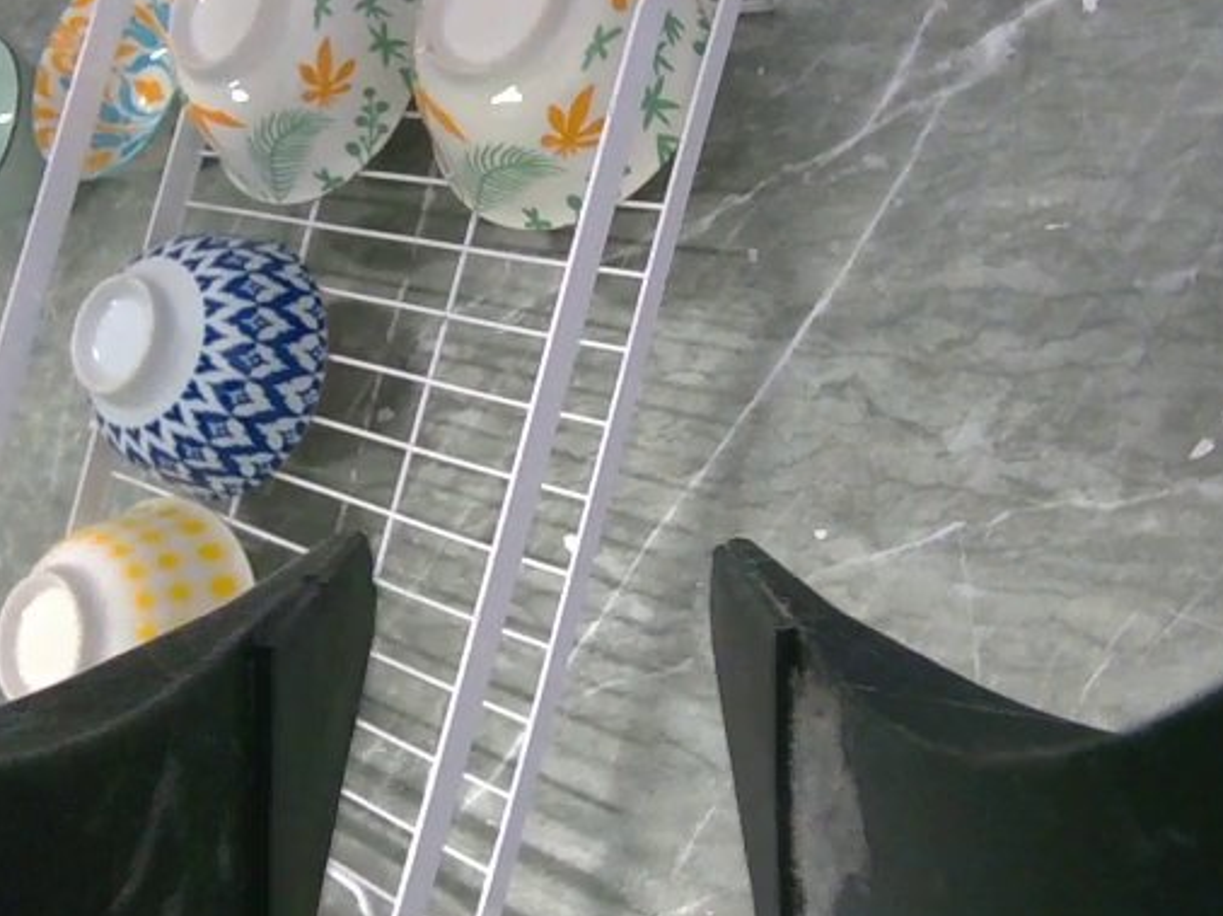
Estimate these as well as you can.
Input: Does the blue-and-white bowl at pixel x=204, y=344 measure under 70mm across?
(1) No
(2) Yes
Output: (1) No
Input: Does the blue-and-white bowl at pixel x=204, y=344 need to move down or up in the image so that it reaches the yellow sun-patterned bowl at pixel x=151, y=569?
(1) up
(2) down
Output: (2) down
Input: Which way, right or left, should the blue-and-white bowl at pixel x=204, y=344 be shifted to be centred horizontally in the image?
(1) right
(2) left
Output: (1) right
